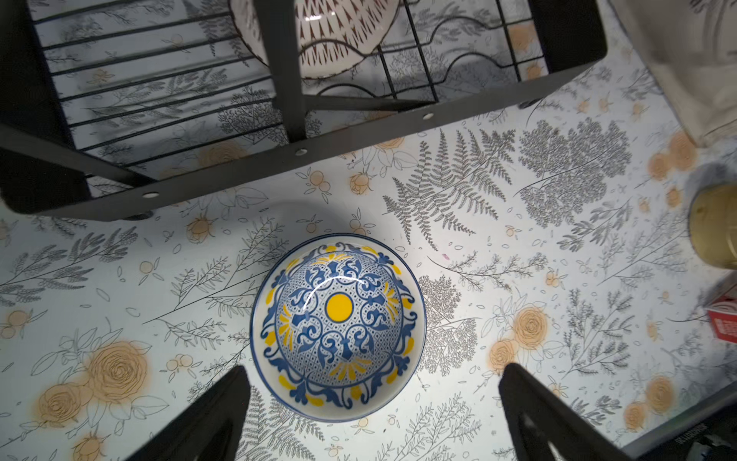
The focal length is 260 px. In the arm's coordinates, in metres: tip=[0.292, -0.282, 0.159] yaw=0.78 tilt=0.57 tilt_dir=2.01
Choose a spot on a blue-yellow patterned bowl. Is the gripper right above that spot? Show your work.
Blue-yellow patterned bowl: at (339, 308)
Spot straight below the gripper: (341, 302)
Gap right in the picture ≈ -0.002 m
Gap up in the picture ≈ -0.005 m
Picture right, in the arm's axes = (cos(yaw), sin(yaw)) = (cos(0.78), sin(0.78)) = (0.711, 0.703)
Picture up, in the arm's axes = (-sin(yaw), cos(yaw)) = (-0.703, 0.711)
Move = gap right · picture right + gap up · picture up = -0.002 · (0.711, 0.703) + (-0.005) · (-0.703, 0.711) = (0.002, -0.005) m
Goal = tip + move = (0.292, -0.282) + (0.002, -0.005) = (0.294, -0.287) m
Distance to move = √(0.002² + (-0.005)²) = 0.005 m
Lined up (within 0.02 m)? 0.005 < 0.02, so yes
